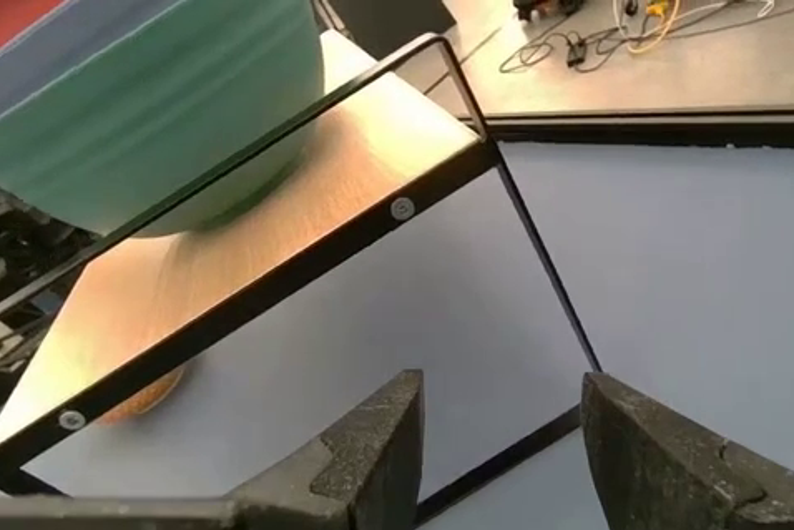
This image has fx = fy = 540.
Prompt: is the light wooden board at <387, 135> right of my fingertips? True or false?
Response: false

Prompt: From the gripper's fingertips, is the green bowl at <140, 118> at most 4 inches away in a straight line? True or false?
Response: false

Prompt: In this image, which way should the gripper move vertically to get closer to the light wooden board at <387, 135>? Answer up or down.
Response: up

